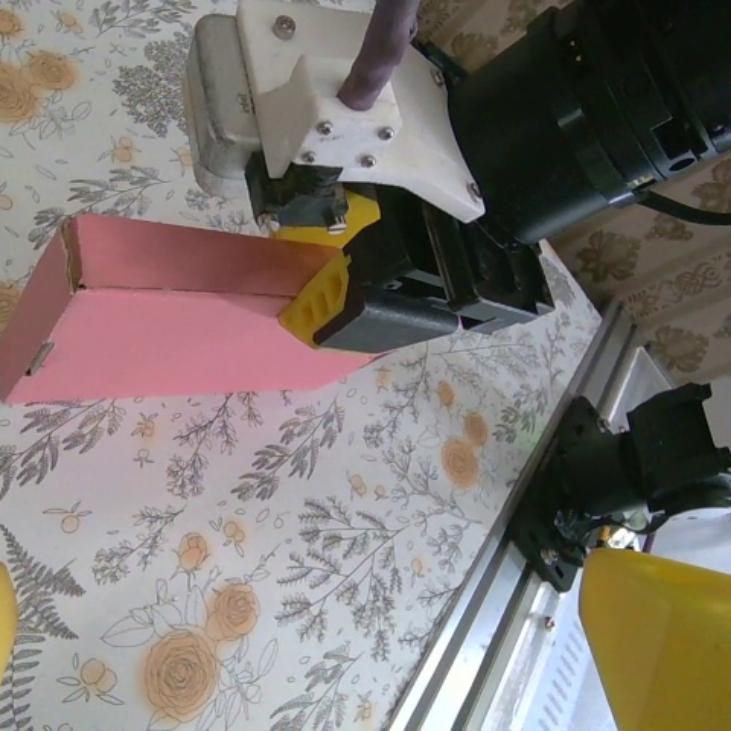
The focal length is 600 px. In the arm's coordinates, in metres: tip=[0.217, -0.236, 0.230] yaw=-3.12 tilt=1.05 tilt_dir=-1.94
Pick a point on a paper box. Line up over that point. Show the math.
Paper box: pixel (136, 308)
Going straight down, the gripper lands at: (22, 641)
Gap right in the picture ~ -0.002 m
Gap up in the picture ~ 0.104 m
Picture right, in the arm's axes = (cos(yaw), sin(yaw)) = (cos(-3.12), sin(-3.12)) = (-1.000, -0.022)
Picture up, in the arm's axes = (-sin(yaw), cos(yaw)) = (0.022, -1.000)
Move = gap right * picture right + gap up * picture up = -0.002 * (-1.000, -0.022) + 0.104 * (0.022, -1.000) = (0.004, -0.104) m
Target = tip + move = (0.217, -0.236) + (0.004, -0.104) = (0.221, -0.340) m
Distance to move = sqrt(0.004**2 + (-0.104)**2) = 0.104 m
Already lined up (within 0.02 m)? 0.104 >= 0.02, so no
